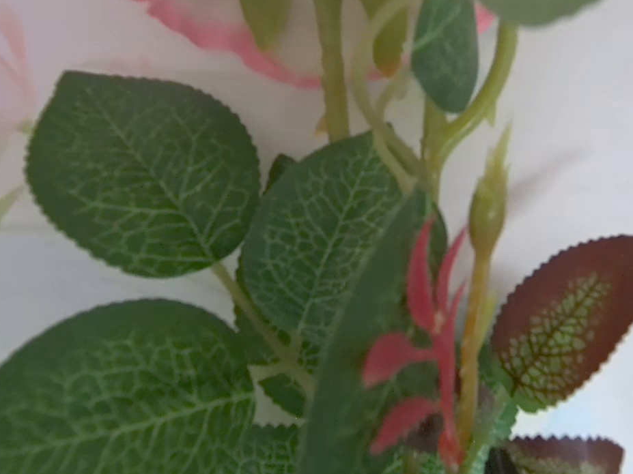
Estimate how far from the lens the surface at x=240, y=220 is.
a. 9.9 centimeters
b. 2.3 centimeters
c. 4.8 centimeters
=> a. 9.9 centimeters
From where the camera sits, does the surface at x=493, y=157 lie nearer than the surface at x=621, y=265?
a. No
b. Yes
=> a. No
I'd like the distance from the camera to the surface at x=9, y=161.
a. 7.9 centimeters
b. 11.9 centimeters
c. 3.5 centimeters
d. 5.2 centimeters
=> b. 11.9 centimeters
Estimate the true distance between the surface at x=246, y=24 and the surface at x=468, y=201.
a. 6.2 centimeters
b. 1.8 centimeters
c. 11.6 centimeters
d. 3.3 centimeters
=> a. 6.2 centimeters
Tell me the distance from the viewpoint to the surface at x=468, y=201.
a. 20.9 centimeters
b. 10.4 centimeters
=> b. 10.4 centimeters
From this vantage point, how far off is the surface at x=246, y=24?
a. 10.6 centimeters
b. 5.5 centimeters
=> a. 10.6 centimeters
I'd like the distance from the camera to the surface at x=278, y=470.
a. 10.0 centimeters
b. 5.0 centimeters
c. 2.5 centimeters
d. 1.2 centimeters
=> a. 10.0 centimeters
